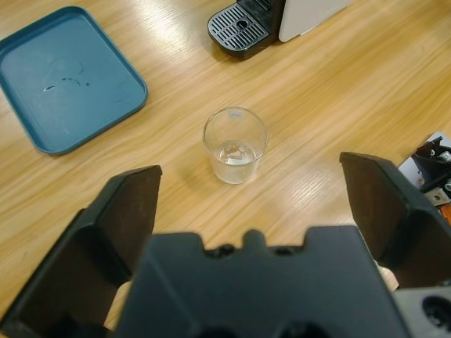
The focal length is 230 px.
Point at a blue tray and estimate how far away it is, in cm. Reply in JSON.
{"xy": [66, 81], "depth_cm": 34.9}
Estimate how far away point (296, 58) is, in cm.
39.2
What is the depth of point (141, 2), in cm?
40.0
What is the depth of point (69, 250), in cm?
6.8
